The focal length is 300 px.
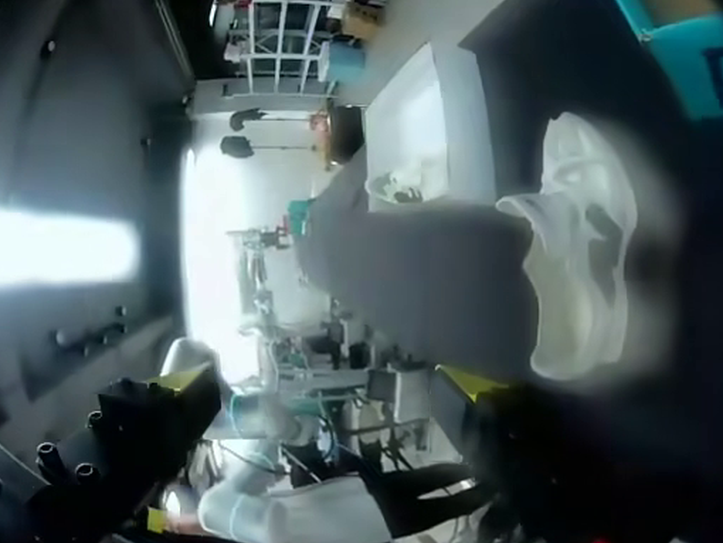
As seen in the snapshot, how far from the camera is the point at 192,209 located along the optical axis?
4.065 meters

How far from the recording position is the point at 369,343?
8.644 feet

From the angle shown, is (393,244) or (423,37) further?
(423,37)

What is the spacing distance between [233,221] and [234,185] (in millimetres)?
586

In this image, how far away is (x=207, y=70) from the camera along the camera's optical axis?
12.287 feet

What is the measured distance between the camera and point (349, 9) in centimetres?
218.1

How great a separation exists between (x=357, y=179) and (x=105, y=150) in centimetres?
328.2

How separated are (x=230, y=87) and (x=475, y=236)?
5.131 meters

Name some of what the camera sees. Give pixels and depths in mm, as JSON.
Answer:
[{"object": "white shoe", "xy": [587, 260], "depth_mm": 221}]

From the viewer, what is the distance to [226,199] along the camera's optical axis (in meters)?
4.192

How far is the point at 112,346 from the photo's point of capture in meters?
2.453

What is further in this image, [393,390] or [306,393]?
[306,393]

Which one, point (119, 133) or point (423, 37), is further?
point (119, 133)

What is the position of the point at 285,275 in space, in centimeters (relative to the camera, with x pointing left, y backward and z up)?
(110.9, -429.1, -6.7)

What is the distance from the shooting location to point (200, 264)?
4.177 meters

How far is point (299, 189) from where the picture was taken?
447.3 centimetres

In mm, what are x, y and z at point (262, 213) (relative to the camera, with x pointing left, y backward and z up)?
(1501, -4348, 889)

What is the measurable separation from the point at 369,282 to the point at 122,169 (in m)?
3.773
